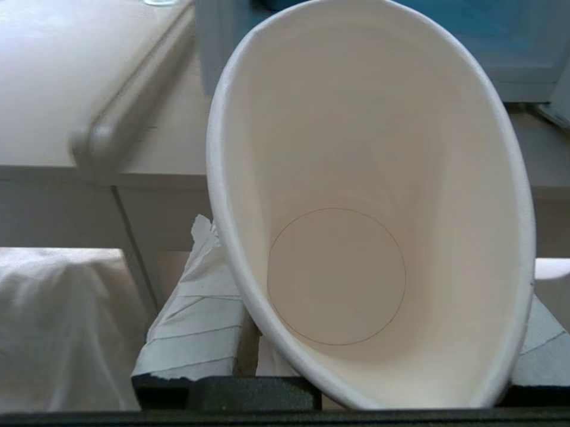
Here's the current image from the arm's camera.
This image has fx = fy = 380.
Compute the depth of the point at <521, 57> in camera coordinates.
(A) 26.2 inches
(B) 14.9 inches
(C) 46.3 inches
(B) 14.9 inches
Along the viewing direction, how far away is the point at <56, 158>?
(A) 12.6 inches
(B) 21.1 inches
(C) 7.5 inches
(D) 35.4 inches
(A) 12.6 inches
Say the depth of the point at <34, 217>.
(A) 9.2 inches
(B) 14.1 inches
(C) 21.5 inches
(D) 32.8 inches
(B) 14.1 inches
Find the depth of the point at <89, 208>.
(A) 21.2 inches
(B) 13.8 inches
(B) 13.8 inches
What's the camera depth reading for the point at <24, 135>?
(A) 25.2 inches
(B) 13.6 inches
(B) 13.6 inches
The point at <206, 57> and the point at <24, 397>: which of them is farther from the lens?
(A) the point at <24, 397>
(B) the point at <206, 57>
(A) the point at <24, 397>
